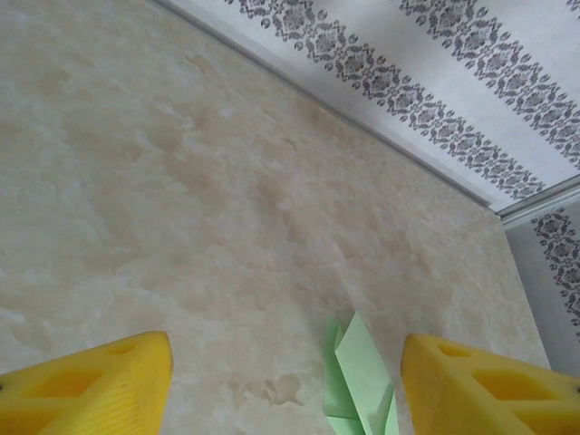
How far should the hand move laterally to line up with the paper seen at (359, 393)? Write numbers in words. right: seven centimetres
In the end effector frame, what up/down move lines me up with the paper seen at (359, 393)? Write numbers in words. down: twenty-four centimetres
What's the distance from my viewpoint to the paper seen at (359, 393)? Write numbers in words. thirty-six centimetres
